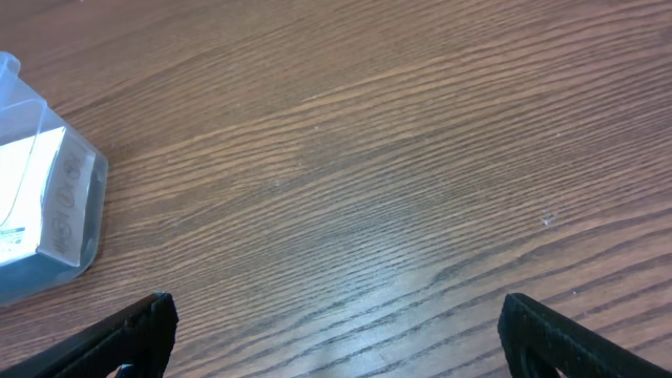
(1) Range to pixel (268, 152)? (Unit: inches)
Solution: Somewhere near 10.1 inches.
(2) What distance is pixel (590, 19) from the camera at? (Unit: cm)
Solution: It's roughly 26.3 centimeters from the lens.
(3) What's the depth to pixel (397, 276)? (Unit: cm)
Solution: It's about 19.1 centimeters away.
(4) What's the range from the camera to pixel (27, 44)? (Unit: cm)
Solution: 44.0 centimeters from the camera.
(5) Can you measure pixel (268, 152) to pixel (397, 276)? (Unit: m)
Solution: About 0.132 meters.
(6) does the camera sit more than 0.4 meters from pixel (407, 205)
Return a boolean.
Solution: False
